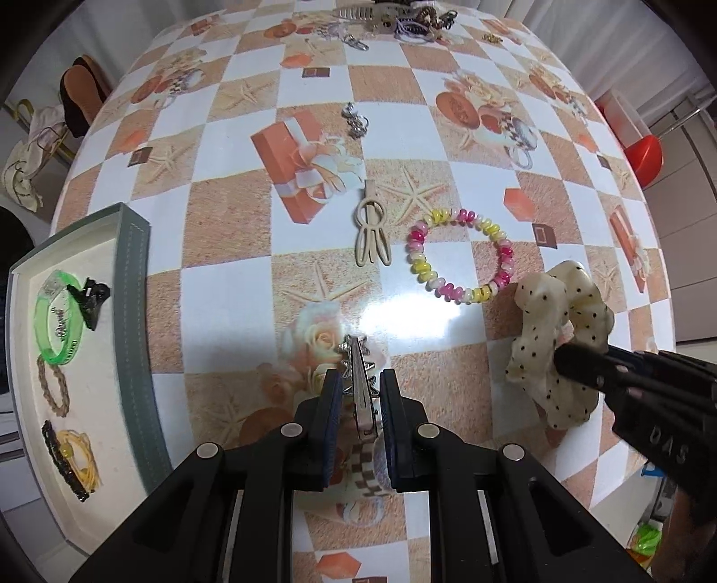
From where the picture was taken, the table seen at [224, 215] is about 16 centimeters away.
Seen from the camera, the silver hair clip seen at [360, 381] lies at a depth of 13 centimeters.
The tray seen at [132, 278] lies at a distance from the spot at [429, 452] of about 18 centimeters.
The z-distance from the camera to the tray seen at [132, 278] is 13 centimeters.
The distance between the camera and the spot at [429, 452] comes out to 7 centimeters.
